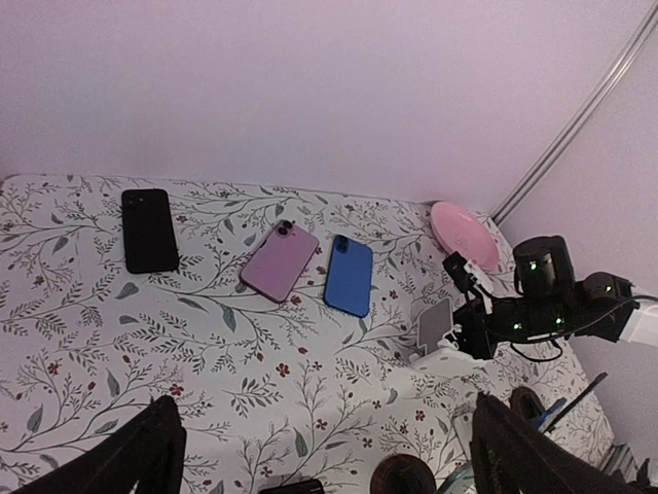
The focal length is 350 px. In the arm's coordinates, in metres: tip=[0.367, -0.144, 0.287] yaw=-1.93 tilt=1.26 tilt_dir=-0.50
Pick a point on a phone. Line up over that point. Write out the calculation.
Phone: at (149, 239)
Going straight down, the gripper lands at: (208, 481)
Offset right in the picture ≈ -0.136 m
Offset up in the picture ≈ 0.275 m
Picture right, in the arm's axes = (cos(yaw), sin(yaw)) = (cos(-1.93), sin(-1.93)) = (-0.352, -0.936)
Picture up, in the arm's axes = (-sin(yaw), cos(yaw)) = (0.936, -0.352)
Move = offset right × picture right + offset up × picture up = -0.136 × (-0.352, -0.936) + 0.275 × (0.936, -0.352) = (0.305, 0.030) m
Goal = tip + move = (0.367, -0.144) + (0.305, 0.030) = (0.672, -0.114) m
Distance to move = √(0.305² + 0.030²) = 0.306 m
Lined up before the move (within 0.02 m)? 0.306 ≥ 0.02, so no
